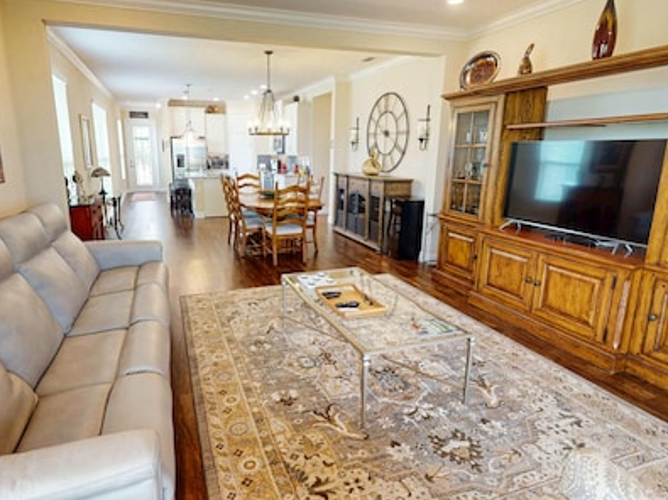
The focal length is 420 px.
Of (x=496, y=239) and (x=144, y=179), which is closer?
(x=496, y=239)

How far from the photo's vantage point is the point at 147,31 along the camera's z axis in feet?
11.0

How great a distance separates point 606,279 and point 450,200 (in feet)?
5.41

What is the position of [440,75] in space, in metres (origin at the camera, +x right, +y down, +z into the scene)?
(1.12, -1.91, 4.63)

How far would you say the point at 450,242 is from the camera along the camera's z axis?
13.8 feet

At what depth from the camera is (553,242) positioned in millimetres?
3261

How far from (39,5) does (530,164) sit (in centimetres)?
404

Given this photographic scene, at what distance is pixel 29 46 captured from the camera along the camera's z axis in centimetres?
297

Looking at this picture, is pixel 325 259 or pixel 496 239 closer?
pixel 496 239

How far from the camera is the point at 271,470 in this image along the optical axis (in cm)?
178

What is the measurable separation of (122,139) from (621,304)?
1098cm

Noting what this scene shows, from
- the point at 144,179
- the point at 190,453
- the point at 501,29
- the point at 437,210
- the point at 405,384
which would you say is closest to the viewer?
the point at 190,453

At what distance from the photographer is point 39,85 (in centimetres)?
307

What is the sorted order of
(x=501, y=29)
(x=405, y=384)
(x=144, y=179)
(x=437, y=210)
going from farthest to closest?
1. (x=144, y=179)
2. (x=437, y=210)
3. (x=501, y=29)
4. (x=405, y=384)

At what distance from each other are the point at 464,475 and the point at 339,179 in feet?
17.6

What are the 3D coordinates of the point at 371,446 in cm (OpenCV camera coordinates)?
(16, 90, 197)

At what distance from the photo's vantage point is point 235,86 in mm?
8205

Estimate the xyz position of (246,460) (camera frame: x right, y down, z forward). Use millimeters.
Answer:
(-398, 925, 1822)

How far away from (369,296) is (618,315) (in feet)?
4.98

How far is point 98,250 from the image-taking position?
9.87 feet

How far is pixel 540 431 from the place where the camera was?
2.16 metres

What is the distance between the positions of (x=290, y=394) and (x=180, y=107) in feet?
33.2

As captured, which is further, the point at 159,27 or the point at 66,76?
the point at 66,76
